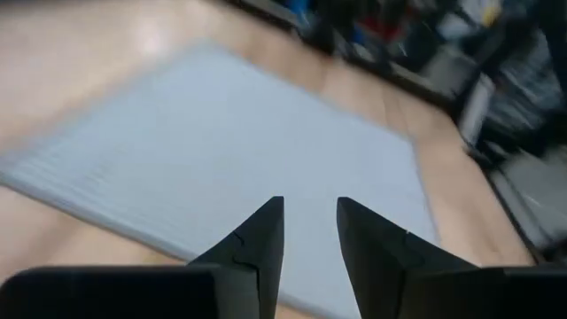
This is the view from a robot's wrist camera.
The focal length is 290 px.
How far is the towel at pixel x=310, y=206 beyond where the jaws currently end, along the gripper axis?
Roughly 15.8 centimetres.
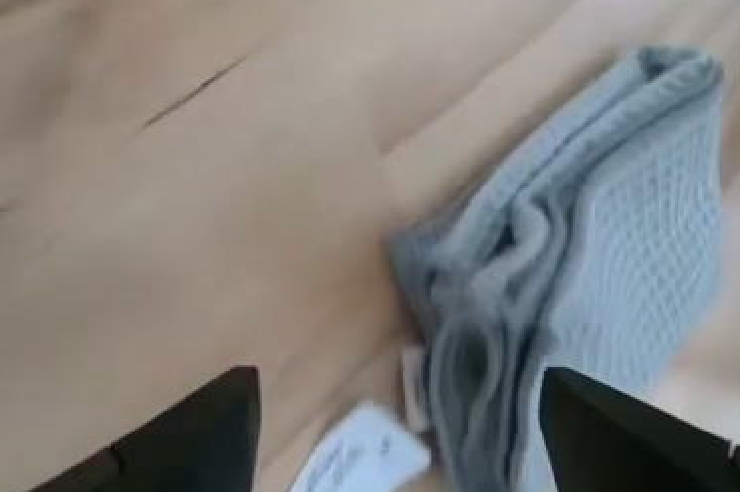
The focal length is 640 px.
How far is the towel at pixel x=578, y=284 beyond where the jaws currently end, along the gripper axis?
Roughly 9.1 centimetres.
